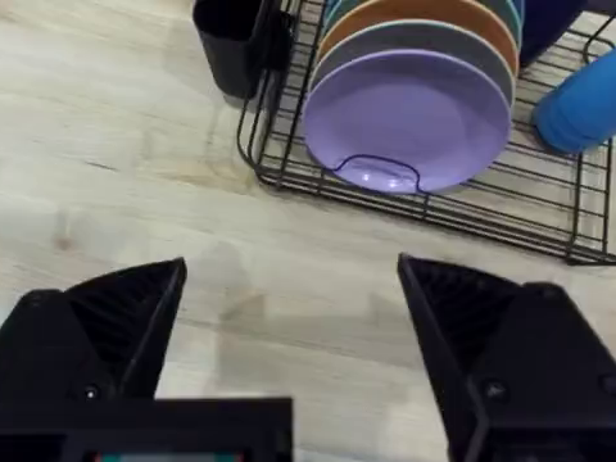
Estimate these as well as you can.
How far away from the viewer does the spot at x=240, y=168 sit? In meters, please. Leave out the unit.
0.479

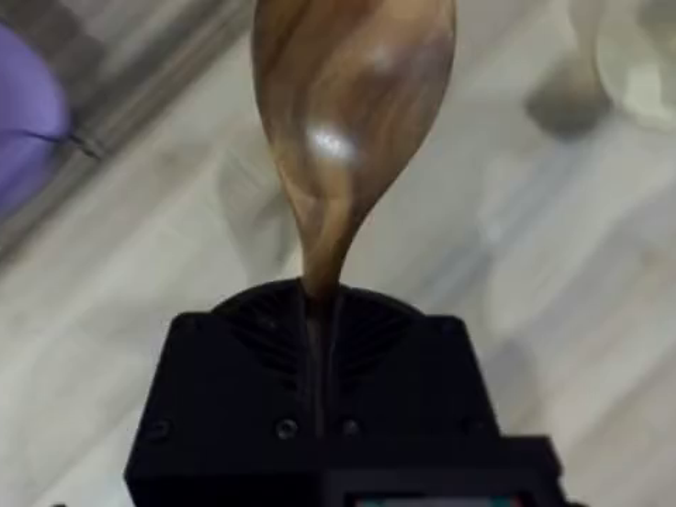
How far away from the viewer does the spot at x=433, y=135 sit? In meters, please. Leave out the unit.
0.367

